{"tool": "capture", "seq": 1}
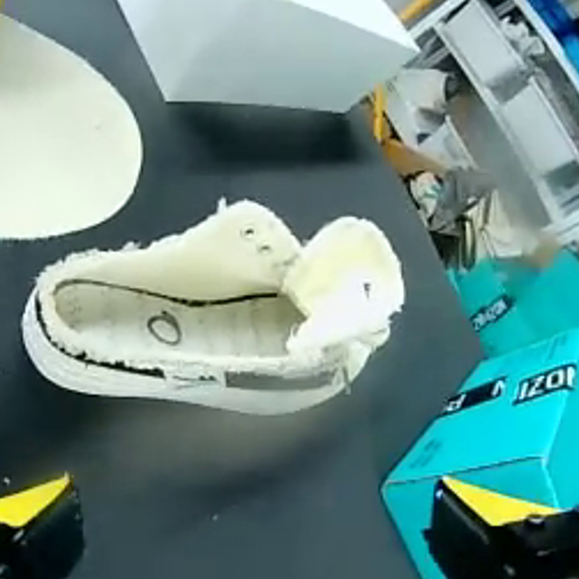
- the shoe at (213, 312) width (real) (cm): 12.4
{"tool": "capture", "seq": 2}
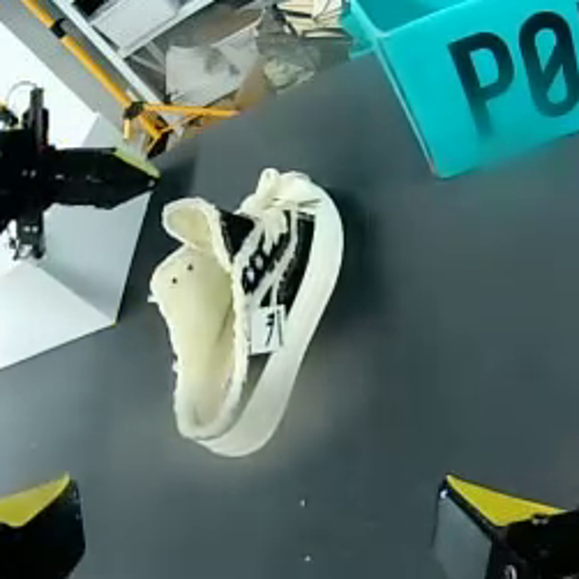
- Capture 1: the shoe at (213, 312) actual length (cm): 20.0
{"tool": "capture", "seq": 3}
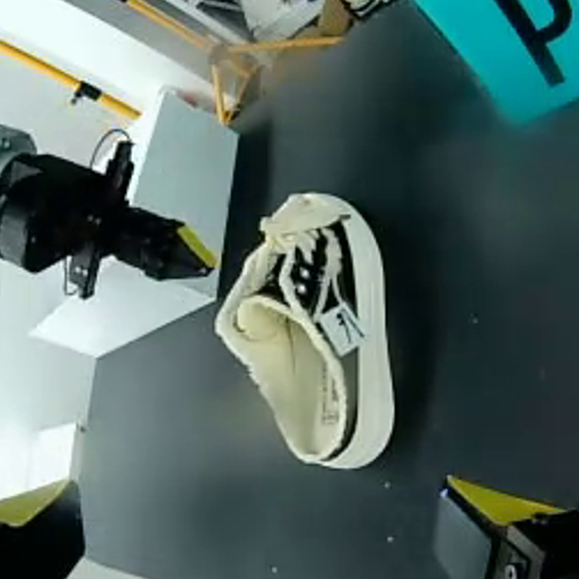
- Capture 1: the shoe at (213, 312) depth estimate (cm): 34.8
